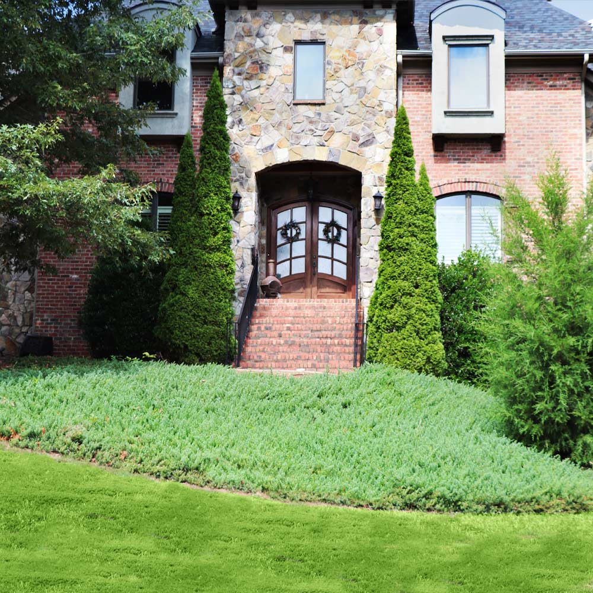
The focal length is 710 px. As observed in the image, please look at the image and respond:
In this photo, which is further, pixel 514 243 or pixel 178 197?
pixel 178 197

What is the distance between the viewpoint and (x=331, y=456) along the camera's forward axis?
7.07 m

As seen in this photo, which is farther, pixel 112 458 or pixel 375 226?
pixel 375 226

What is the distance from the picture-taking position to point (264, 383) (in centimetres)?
922

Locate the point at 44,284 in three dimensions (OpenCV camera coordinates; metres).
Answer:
(-4.89, -0.24, 13.70)

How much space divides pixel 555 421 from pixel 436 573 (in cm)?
345

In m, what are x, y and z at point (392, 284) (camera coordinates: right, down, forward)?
(1.56, -0.20, 11.41)

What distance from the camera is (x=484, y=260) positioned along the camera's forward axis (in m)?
8.55

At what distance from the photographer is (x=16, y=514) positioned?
521 cm

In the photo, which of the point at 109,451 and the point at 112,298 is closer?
the point at 109,451

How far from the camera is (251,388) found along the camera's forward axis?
29.6 feet

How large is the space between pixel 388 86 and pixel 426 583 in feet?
33.9

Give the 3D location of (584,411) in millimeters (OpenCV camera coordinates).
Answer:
(3060, 1217, 7492)

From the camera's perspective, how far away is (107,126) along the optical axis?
11.7m

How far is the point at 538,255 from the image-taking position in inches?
324

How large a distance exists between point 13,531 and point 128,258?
785 centimetres

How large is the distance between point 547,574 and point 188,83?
37.8 feet

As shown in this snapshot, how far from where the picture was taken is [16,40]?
9992mm

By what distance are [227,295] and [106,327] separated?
7.55 feet

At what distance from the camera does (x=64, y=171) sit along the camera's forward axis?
1398 cm

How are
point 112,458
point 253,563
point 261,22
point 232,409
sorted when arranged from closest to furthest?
point 253,563 → point 112,458 → point 232,409 → point 261,22

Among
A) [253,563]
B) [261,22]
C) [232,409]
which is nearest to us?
[253,563]

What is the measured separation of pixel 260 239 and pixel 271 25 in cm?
409
